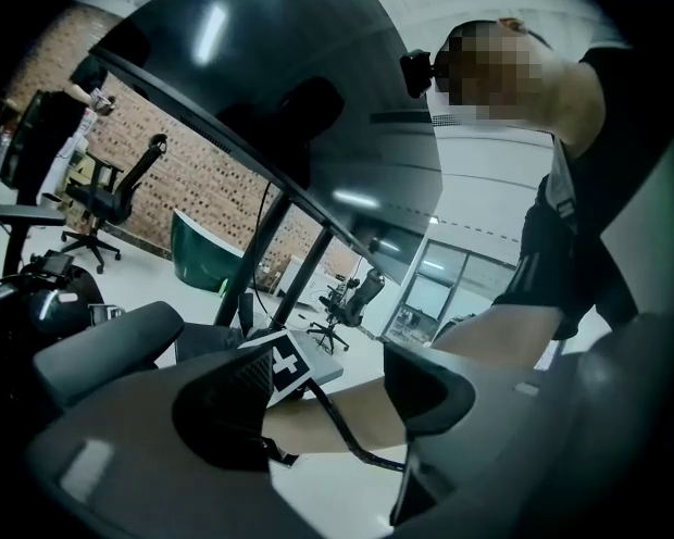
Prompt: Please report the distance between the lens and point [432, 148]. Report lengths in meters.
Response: 0.62

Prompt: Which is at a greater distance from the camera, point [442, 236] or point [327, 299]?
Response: point [442, 236]

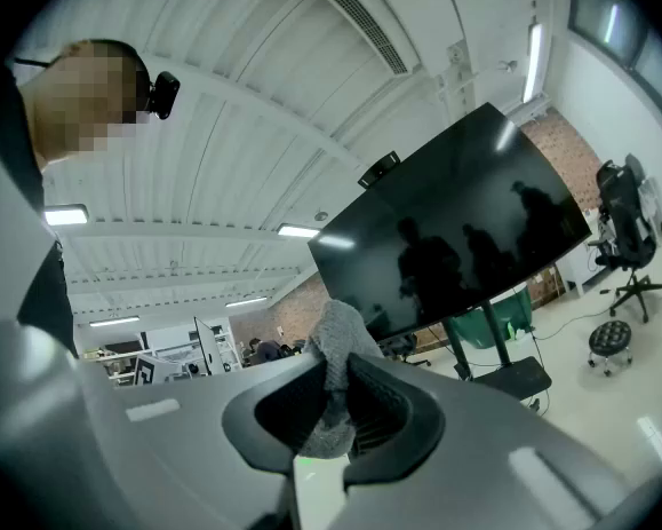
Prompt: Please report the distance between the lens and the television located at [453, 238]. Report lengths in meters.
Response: 0.61

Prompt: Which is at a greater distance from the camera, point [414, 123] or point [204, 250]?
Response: point [204, 250]

